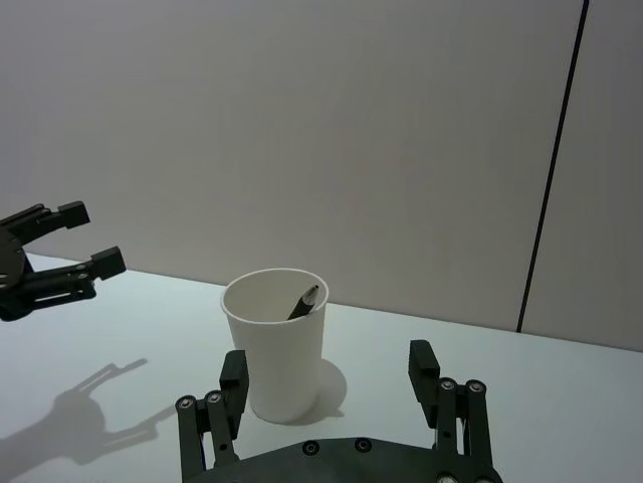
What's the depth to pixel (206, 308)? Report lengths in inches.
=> Somewhere near 20.2in.
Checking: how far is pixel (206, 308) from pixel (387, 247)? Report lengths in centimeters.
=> Somewhere around 24.5cm.
